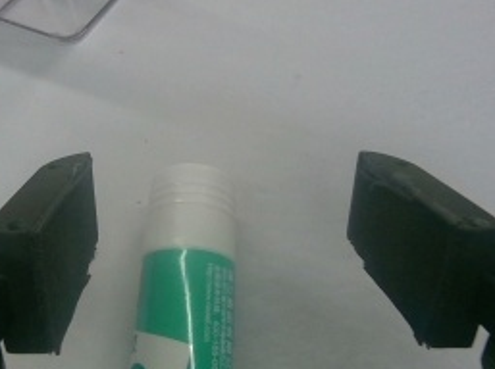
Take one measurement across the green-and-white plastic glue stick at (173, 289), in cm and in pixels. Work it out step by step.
True size ≈ 2.4 cm
Endpoints: (138, 288), (233, 291)
Apparent size = sqrt((233 - 138)^2 + (291 - 288)^2) = 95 px
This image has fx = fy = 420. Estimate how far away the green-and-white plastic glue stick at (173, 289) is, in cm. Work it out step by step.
Depth = focal length * true size / apparent size = 420 * 2.4 / 95 = 10.6 cm
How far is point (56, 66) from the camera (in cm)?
17.4
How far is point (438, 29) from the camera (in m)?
0.18
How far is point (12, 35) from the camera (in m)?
0.18
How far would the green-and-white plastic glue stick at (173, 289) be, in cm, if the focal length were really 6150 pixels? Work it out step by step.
Depth = focal length * true size / apparent size = 6150 * 2.4 / 95 = 155.4 cm
